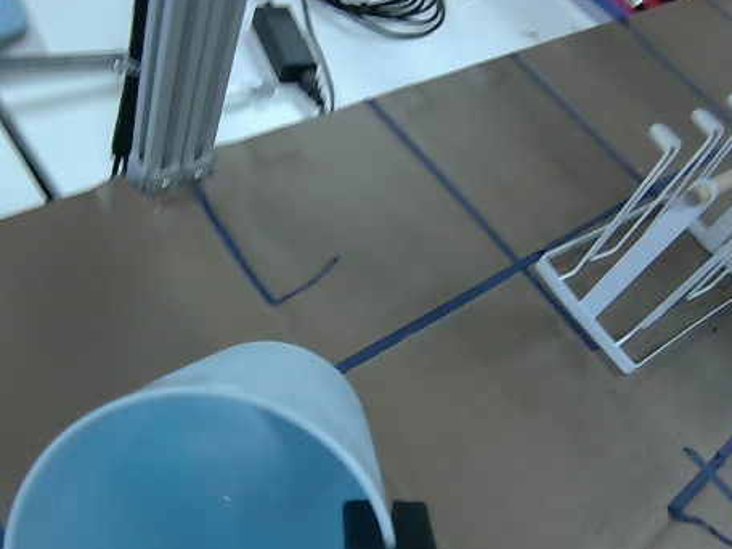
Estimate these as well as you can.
Question: Could you estimate how far the IKEA cup at <182, 527> is from the camera, in centimeters?
Answer: Close to 20cm.

Question: Would you say the point at <251, 329> or the point at <456, 34> is farther from the camera?
Answer: It would be the point at <456, 34>.

Question: How far into the scene is the point at <628, 442>, counting from the camera, in centimeters?
Answer: Somewhere near 63cm.

Question: Does the point at <108, 397> or the point at <294, 297> sit farther from the camera?
Answer: The point at <294, 297> is the more distant one.

Question: Could you work out the distance between the point at <294, 297> and the IKEA cup at <182, 527>, in centimeters?
Answer: Straight line: 41cm.

Question: What's the distance between the point at <108, 397> and the point at <628, 442>, in centimeters?
Answer: About 42cm apart.

